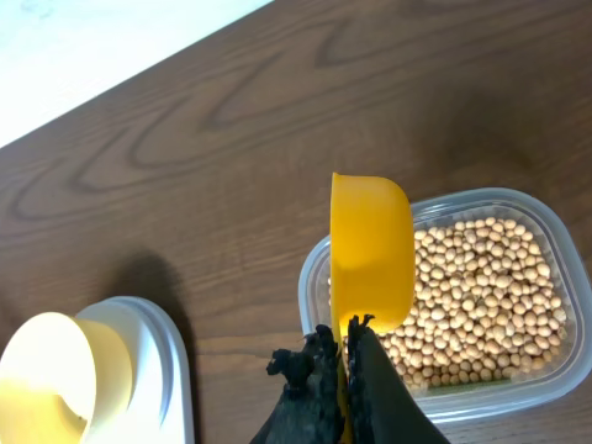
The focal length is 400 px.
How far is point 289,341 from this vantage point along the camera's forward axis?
1.090ft

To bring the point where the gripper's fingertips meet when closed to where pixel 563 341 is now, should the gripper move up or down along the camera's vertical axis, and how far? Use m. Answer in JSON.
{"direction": "down", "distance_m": 0.029}

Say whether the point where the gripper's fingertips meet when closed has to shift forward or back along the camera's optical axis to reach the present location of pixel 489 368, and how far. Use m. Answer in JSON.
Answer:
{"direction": "forward", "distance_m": 0.122}

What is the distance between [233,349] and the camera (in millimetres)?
355

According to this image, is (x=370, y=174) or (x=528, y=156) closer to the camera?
(x=528, y=156)

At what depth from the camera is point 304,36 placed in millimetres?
390

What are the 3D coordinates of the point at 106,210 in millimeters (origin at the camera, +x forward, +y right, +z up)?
(464, -209, 13)

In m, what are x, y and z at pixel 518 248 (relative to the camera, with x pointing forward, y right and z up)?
(0.223, 0.130, -0.015)

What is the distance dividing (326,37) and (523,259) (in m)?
0.273

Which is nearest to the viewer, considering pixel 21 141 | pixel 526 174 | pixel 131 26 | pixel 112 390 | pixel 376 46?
pixel 526 174

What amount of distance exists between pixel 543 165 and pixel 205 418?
1.119 ft

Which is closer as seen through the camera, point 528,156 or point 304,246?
point 528,156

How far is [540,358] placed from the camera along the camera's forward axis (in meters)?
0.205

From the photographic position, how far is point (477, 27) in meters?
0.314

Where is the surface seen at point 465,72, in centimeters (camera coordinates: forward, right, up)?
(31.1, 13.7, 12.1)

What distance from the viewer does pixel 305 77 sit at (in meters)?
0.379

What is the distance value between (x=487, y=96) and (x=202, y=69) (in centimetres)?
29.5

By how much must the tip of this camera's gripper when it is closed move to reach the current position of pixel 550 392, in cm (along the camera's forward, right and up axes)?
(9.2, 11.8, -5.0)

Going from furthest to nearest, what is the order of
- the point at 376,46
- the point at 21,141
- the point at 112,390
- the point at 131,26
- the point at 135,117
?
the point at 21,141 → the point at 135,117 → the point at 131,26 → the point at 376,46 → the point at 112,390

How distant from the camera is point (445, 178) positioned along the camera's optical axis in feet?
0.988

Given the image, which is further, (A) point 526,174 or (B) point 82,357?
(B) point 82,357

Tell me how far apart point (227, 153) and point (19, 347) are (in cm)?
24.5

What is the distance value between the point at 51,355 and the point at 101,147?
236 mm

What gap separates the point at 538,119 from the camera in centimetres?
27.9

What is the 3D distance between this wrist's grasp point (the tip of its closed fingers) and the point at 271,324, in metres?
0.255

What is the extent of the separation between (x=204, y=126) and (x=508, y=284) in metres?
0.327

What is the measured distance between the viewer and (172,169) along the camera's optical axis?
1.414 ft
